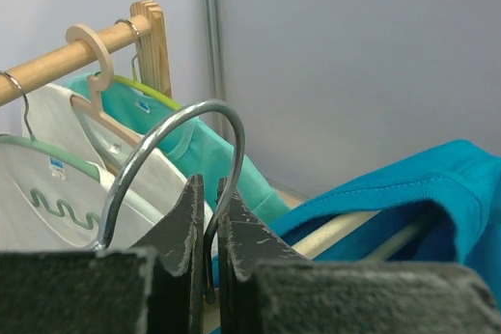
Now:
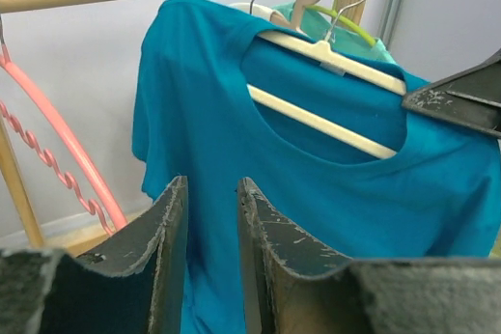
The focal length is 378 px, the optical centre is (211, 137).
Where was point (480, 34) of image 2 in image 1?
[293, 40]
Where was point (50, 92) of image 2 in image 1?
out of view
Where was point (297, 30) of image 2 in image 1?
[102, 115]
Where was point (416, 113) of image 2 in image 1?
moved
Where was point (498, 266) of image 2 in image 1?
on the gripper
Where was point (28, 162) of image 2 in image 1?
out of view
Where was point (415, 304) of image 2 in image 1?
on the gripper
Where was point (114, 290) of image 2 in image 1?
on the gripper
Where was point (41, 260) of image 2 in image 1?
on the gripper
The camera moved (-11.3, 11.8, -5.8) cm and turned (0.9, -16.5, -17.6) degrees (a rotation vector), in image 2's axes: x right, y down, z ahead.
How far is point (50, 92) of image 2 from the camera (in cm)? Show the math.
Match in image 1: out of view, so can't triangulate
Depth by eye ≈ 71.4 cm
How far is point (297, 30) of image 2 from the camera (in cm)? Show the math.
Match in image 1: (102, 115)
Lens distortion: small
With the camera's turn undone = (102, 115) rotated by (-0.9, 16.5, 17.6) degrees = (222, 107)
Parallax in y = 107 − 30 = 77 px
Pixels from centre = 107 − 137 = -30 px
Depth = (focal length × move down − pixels from centre × move ahead) / parallax = (378 × 11.8 − (-30) × (-5.8)) / 77 = (4460.4 − 174) / 77 = 4286.4 / 77 = 55.7 cm
